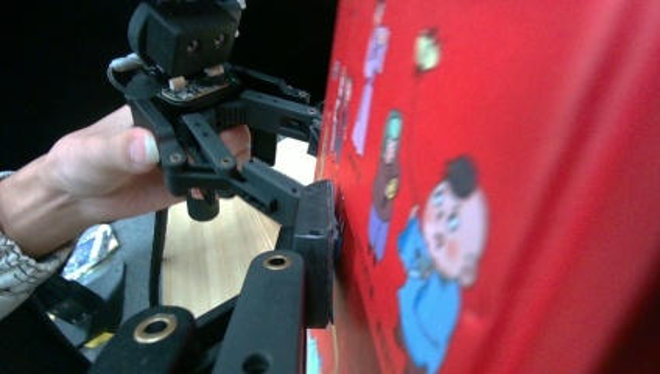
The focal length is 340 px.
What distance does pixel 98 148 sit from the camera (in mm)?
191

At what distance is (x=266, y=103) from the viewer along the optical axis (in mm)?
208

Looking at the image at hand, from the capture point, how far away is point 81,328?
1.222 metres

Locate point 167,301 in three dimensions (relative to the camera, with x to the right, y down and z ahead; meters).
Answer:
(-0.147, 0.104, 0.307)

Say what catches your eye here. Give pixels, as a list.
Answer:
- cover (505, 156)

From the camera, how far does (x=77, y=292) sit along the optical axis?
1264 millimetres

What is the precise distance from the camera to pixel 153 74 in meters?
0.195

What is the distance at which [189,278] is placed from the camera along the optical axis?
318mm

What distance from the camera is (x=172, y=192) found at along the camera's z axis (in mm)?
163

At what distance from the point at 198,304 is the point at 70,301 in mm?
1297

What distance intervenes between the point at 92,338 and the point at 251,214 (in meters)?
1.216

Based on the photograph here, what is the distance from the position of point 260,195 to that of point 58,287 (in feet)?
4.950

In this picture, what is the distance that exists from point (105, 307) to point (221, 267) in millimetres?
1208

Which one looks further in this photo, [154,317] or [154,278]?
[154,278]

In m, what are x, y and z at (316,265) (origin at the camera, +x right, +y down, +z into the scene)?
(-0.003, 0.020, 0.086)

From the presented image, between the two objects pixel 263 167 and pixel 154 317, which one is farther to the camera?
pixel 263 167

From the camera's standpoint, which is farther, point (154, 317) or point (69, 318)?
point (69, 318)

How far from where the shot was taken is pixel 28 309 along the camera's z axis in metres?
0.365
